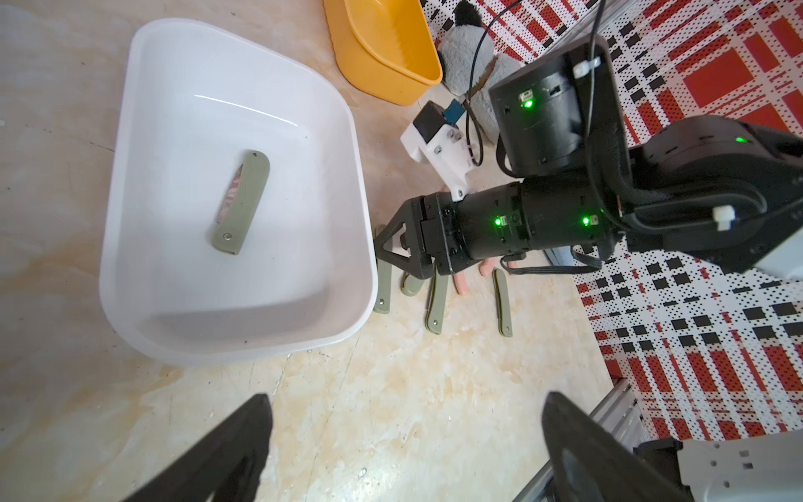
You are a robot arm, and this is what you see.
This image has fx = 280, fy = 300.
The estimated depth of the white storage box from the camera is 27.0 centimeters.
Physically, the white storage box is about 24.6 centimeters in length.
